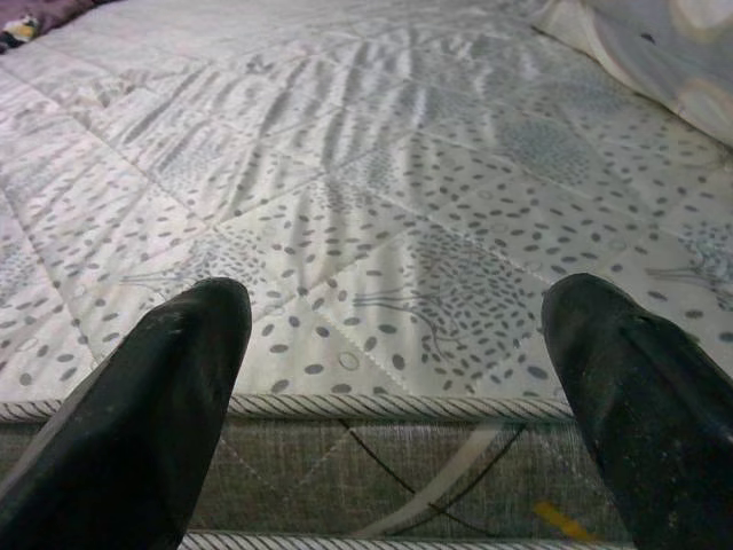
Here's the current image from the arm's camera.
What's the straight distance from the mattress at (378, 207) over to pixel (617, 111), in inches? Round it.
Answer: about 10in
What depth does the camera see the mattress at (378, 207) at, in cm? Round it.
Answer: about 31cm
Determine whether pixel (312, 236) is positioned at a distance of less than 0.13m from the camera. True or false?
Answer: false
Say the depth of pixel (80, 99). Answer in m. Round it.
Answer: about 0.59m
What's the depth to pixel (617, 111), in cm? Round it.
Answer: about 40cm
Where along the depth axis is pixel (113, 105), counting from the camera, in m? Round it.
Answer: about 0.55m
